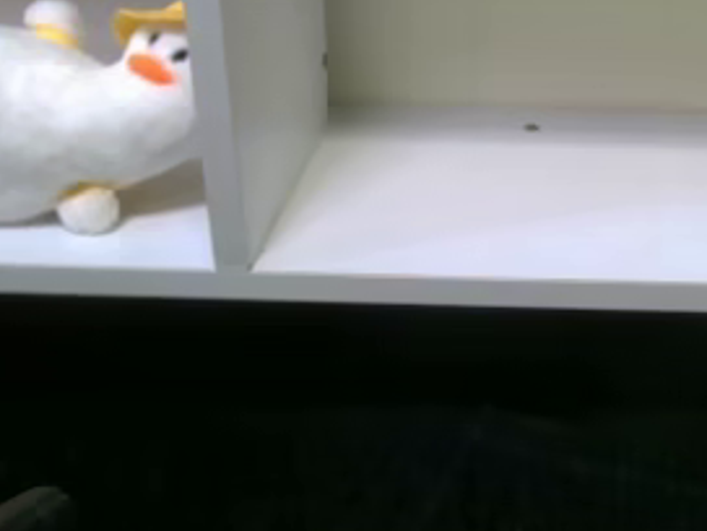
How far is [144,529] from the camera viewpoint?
1.114ft

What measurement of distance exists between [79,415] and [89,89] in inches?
5.86

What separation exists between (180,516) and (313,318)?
0.468 ft

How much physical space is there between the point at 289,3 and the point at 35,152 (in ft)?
0.395

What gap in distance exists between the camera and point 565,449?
0.354 metres

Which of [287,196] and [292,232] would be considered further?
[287,196]

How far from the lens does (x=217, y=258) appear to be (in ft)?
1.077

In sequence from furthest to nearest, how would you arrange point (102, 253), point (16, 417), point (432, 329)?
point (432, 329) → point (16, 417) → point (102, 253)

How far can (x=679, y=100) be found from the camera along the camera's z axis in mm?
461

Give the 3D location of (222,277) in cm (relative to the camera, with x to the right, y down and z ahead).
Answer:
(-4.7, 0.4, 33.1)

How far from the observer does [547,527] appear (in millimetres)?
319

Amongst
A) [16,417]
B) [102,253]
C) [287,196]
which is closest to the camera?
[102,253]

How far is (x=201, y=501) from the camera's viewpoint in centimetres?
35.0

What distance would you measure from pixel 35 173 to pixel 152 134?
46 millimetres

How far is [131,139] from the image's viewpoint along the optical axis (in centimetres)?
34.4

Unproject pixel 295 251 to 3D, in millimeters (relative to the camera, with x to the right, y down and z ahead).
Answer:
(-21, -6, 338)

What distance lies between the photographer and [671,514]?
31.8 cm

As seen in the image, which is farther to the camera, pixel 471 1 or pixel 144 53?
pixel 471 1

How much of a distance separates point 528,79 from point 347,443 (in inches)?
9.02

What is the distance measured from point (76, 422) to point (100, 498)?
0.053 m

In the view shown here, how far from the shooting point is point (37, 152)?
1.126 ft

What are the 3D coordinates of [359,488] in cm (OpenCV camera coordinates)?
(0.4, 8.9, 34.7)

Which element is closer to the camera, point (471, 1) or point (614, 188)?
point (614, 188)
